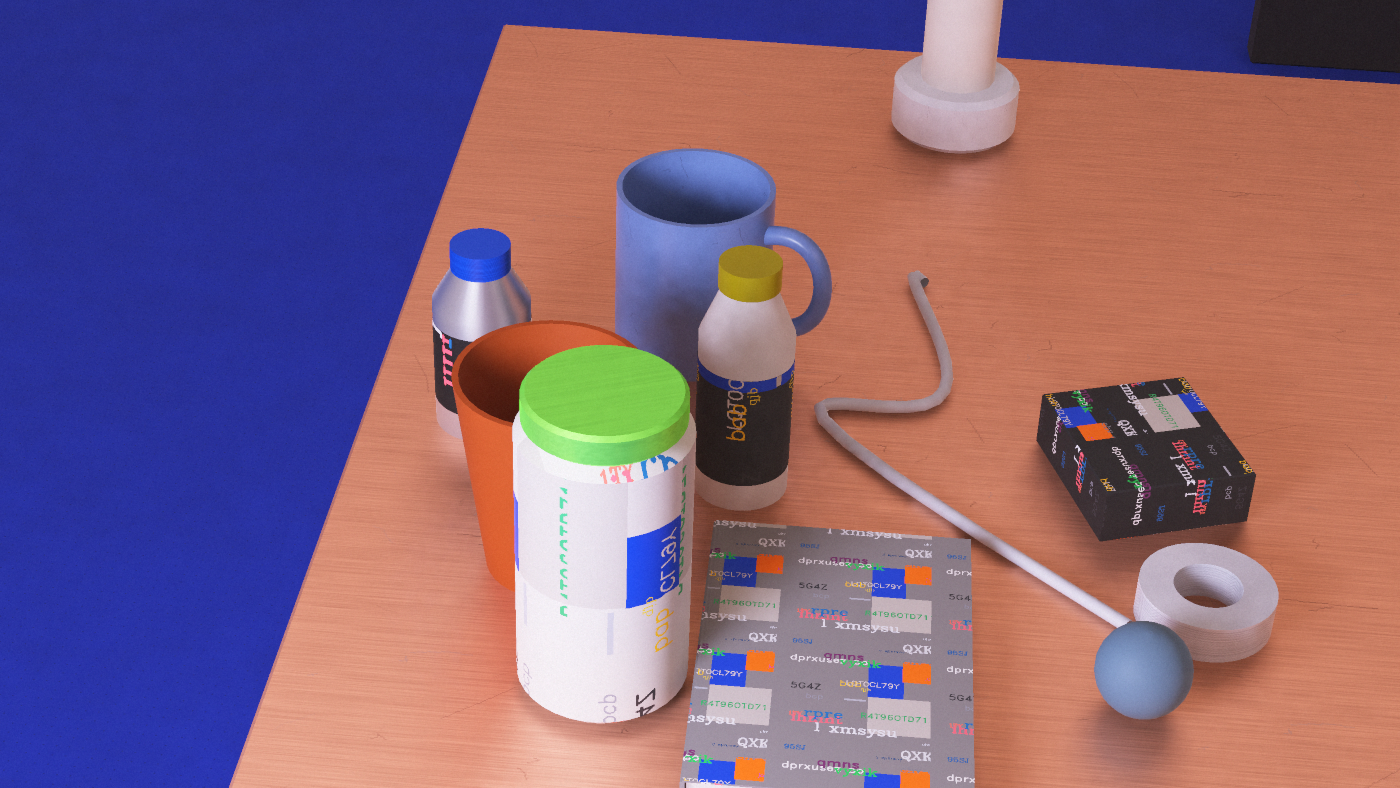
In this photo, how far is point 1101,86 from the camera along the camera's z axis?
1.54 m

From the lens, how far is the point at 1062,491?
1179 millimetres

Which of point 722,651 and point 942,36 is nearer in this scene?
point 722,651

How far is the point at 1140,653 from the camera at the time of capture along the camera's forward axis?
3.340ft

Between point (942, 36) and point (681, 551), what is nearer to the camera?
point (681, 551)

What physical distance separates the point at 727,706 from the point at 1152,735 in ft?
0.61

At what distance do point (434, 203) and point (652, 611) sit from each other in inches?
72.93

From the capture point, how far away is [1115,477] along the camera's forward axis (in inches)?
44.85

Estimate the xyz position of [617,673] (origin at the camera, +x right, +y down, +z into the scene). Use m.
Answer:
(-0.035, 0.119, 1.006)

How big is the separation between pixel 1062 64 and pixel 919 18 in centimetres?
170.9

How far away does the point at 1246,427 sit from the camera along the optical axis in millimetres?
1230

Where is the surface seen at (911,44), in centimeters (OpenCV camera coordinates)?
(28.4, -46.9, 318.4)

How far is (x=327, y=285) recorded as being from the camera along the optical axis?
2.64 m

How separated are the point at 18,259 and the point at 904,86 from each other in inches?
58.98

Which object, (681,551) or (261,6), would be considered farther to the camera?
(261,6)

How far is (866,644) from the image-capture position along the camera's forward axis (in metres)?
1.05

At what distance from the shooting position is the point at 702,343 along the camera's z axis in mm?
1119

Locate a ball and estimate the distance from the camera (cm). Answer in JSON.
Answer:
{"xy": [1143, 670], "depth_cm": 101.6}
